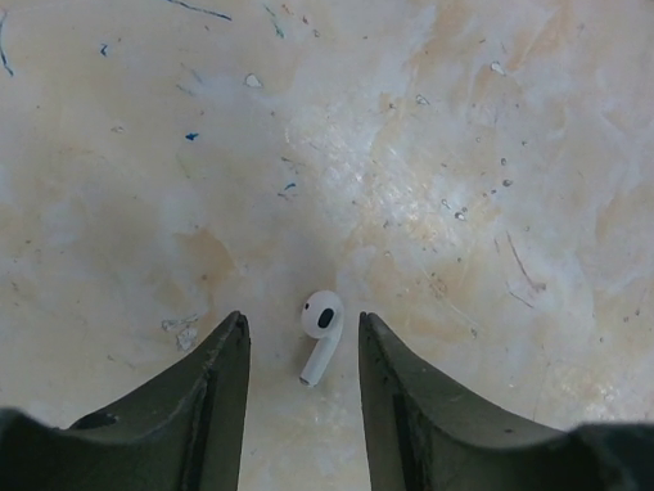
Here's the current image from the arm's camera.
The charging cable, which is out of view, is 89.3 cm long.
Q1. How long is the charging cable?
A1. 89.3 cm

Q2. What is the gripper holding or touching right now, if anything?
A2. Nothing yet

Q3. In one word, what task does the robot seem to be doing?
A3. Grasping

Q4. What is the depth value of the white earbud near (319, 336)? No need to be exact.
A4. 0.17 m.

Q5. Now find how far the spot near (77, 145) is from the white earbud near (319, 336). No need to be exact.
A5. 0.10 m.

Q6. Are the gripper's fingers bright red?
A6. No, they're black.

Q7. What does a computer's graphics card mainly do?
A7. It processes and produces the images shown on a display.

